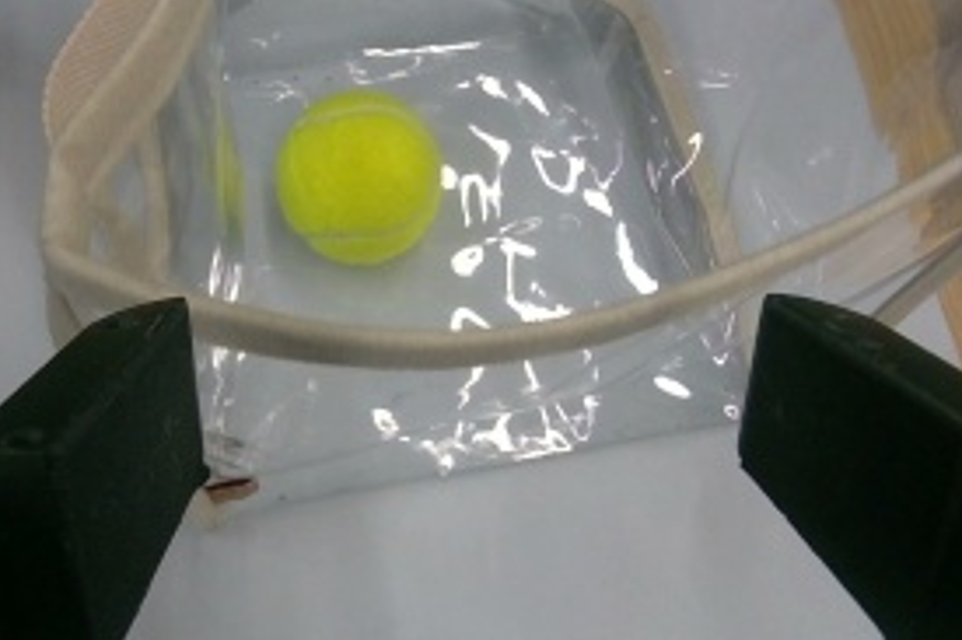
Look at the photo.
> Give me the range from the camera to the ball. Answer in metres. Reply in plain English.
Roughly 0.29 metres from the viewpoint.
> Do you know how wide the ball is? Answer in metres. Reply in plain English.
Around 0.06 metres across.
